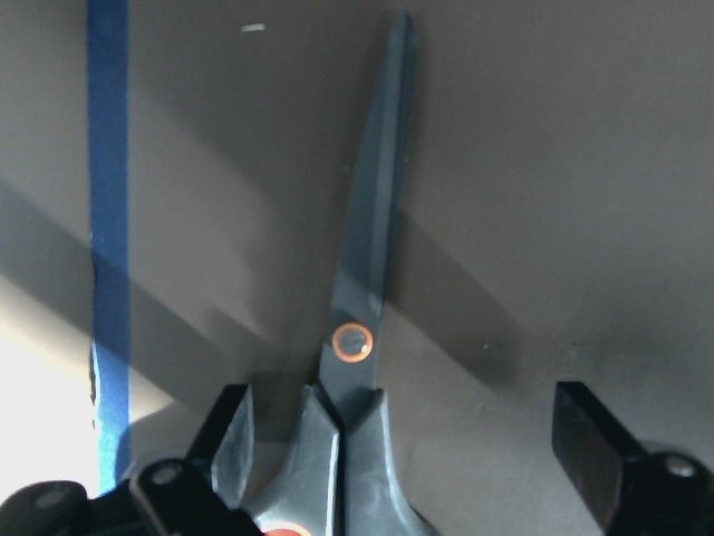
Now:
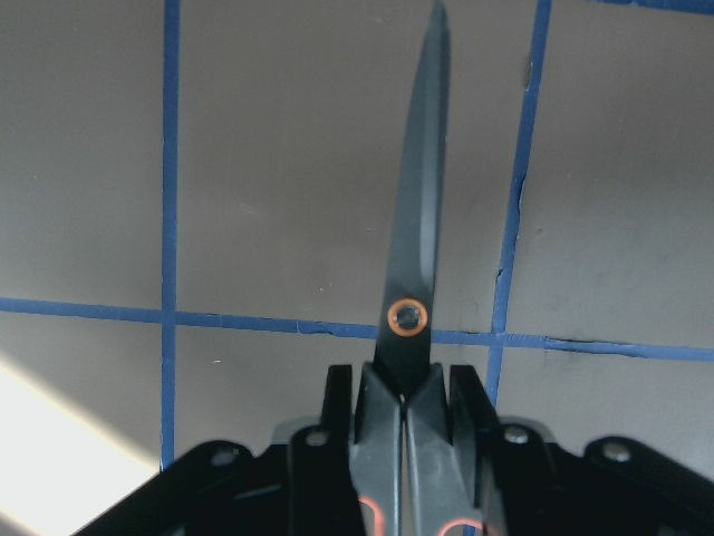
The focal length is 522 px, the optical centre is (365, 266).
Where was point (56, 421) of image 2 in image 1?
out of view
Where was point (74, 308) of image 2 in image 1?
out of view
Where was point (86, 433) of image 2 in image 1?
out of view
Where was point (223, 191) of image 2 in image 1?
out of view
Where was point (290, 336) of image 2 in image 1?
out of view
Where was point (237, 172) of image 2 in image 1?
out of view
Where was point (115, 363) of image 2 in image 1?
out of view
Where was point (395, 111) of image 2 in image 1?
out of view
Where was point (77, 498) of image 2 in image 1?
out of view
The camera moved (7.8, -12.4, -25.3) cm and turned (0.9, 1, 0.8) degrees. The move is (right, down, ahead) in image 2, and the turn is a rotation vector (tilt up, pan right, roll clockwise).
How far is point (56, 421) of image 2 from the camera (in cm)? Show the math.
In image 1: out of view, so can't triangulate
Depth by eye ≈ 38.7 cm
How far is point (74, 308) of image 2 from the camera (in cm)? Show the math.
In image 1: out of view, so can't triangulate
Depth by eye ≈ 37.0 cm
